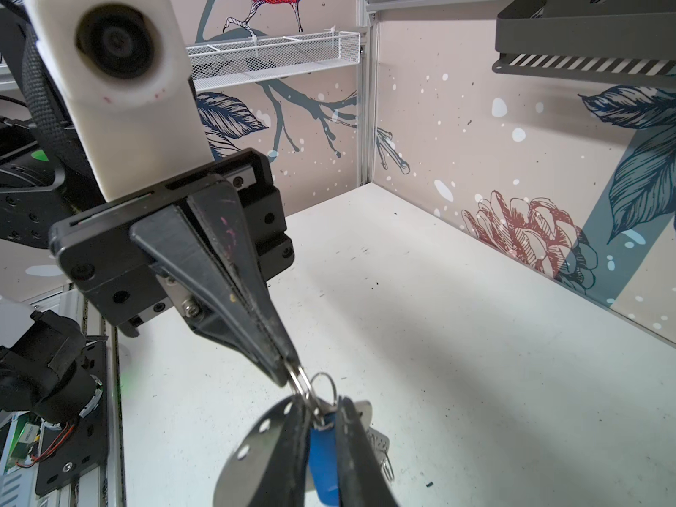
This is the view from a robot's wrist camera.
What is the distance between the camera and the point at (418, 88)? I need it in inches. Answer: 26.5 in
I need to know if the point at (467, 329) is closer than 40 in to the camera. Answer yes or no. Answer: Yes
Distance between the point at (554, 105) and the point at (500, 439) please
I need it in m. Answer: 0.486 m
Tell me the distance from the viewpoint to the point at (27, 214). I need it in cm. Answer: 16.9 cm
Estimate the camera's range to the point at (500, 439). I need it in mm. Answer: 357 mm
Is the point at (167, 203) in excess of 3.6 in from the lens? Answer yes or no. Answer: Yes
